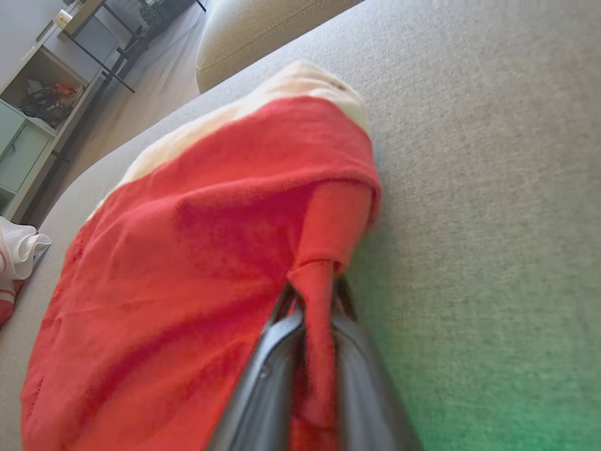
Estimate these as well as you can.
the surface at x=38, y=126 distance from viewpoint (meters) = 1.923
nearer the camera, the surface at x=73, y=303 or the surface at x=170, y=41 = surface at x=73, y=303
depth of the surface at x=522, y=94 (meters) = 0.110
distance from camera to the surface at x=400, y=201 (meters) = 0.115
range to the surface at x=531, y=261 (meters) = 0.083
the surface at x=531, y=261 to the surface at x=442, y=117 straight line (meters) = 0.067
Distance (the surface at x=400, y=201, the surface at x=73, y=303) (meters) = 0.136
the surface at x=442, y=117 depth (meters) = 0.124
